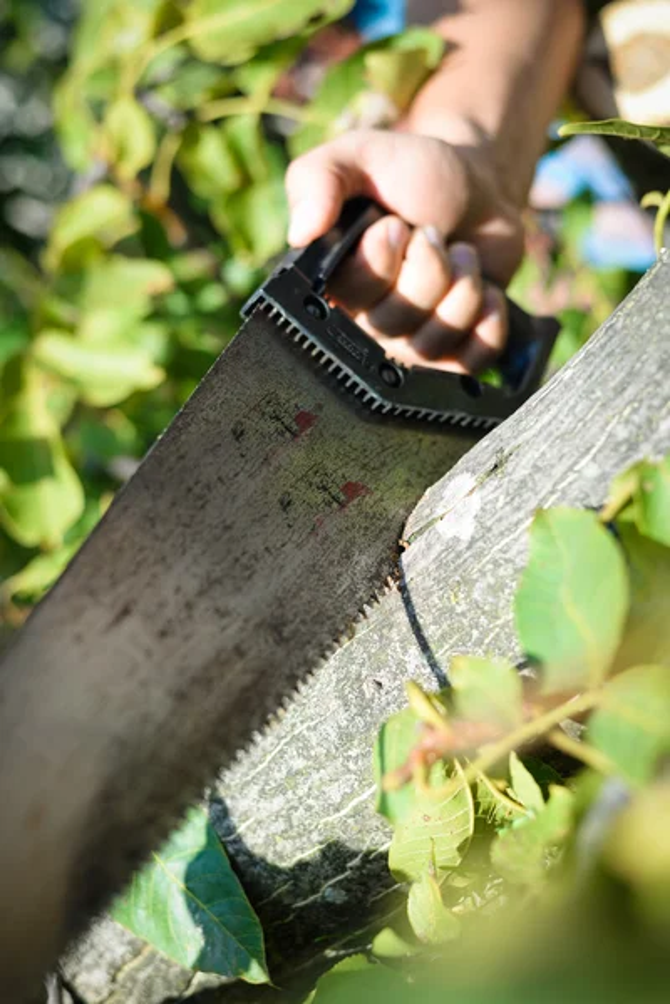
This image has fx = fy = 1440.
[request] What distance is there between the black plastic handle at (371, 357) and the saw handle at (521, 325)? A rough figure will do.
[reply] 14cm
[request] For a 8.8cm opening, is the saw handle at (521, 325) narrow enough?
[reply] no
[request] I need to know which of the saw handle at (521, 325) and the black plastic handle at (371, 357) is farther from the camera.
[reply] the saw handle
